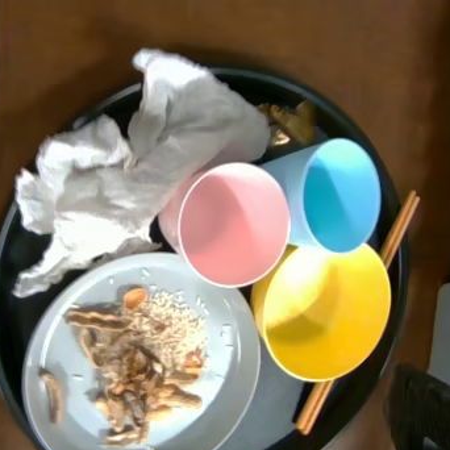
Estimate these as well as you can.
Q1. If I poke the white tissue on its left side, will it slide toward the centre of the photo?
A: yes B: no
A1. A: yes

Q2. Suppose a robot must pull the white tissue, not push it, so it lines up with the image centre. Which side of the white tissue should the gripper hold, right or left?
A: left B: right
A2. B: right

